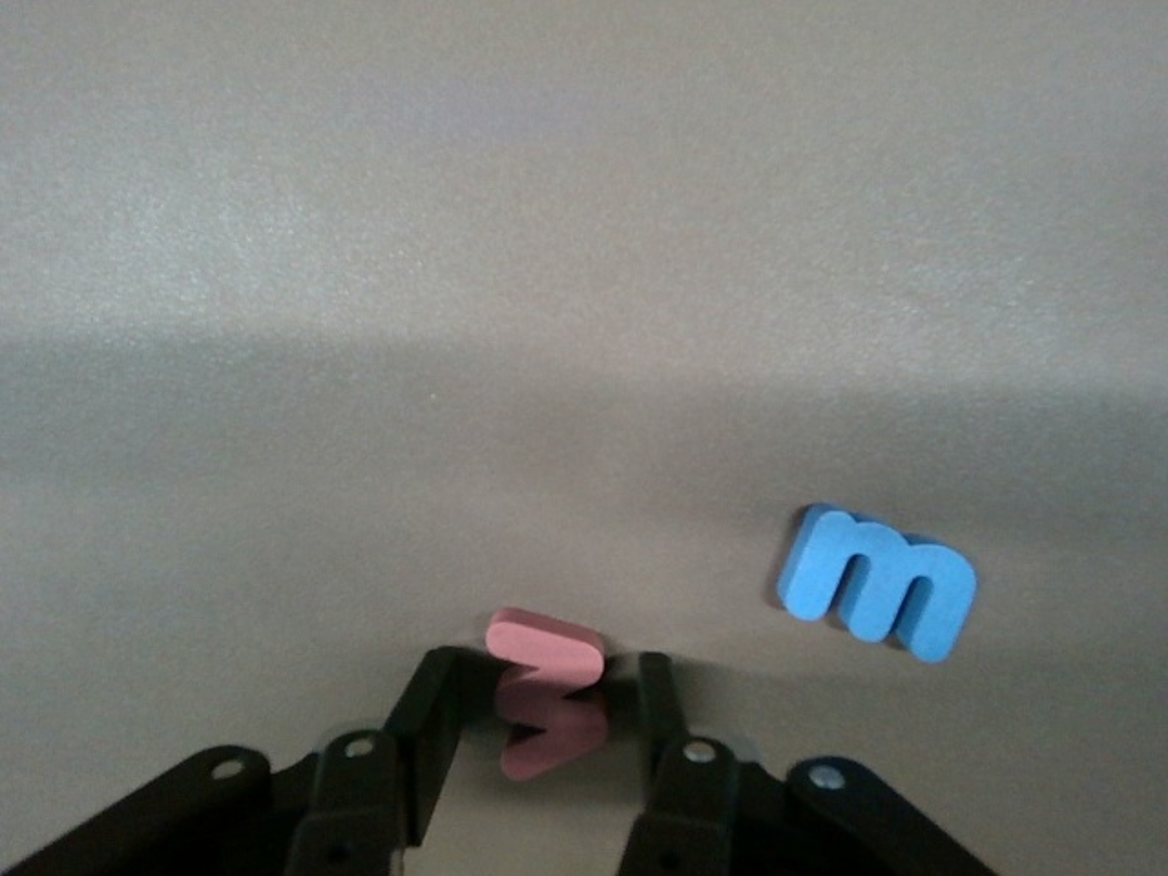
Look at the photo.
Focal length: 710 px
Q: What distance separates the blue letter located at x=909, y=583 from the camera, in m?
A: 0.142 metres.
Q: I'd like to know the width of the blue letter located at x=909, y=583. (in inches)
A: 0.9 inches.
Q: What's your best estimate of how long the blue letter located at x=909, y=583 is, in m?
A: 0.038 metres.
